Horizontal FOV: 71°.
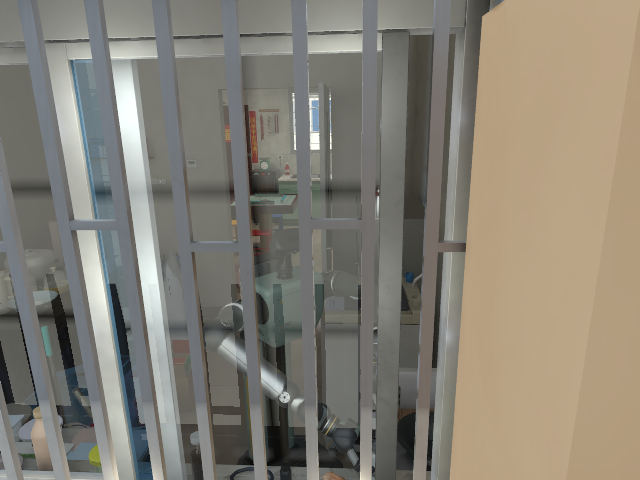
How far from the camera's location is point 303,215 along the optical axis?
759 mm

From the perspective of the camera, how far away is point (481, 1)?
78.1 centimetres

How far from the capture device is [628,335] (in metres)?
0.364

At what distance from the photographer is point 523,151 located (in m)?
0.502

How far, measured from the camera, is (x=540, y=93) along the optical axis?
45.7 cm

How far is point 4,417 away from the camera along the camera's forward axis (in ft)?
3.012

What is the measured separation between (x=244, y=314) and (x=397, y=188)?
378 mm

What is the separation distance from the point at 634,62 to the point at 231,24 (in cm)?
55.3

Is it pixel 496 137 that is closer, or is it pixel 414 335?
pixel 496 137

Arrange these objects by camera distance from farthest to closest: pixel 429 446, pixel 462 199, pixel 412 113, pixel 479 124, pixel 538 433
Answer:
pixel 412 113 → pixel 429 446 → pixel 462 199 → pixel 479 124 → pixel 538 433

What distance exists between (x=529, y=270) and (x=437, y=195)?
273mm

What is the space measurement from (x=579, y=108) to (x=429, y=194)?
36.1cm

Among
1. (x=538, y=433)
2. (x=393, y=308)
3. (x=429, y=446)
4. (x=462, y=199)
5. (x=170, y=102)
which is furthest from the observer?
(x=429, y=446)

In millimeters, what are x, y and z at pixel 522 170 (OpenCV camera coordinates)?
(226, -78, 505)

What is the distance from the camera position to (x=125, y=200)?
0.772m

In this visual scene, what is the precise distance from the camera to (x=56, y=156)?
2.488ft

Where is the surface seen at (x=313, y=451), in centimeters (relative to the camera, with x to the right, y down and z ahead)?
(-1.3, 41.5, 88.6)

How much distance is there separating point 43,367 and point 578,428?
2.977 feet

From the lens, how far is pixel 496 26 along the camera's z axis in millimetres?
594

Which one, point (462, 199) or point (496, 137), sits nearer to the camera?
point (496, 137)

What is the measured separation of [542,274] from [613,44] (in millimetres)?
216

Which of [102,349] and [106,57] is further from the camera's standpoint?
[102,349]

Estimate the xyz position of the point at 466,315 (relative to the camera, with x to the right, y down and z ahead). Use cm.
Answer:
(24.3, 12.5, 75.0)
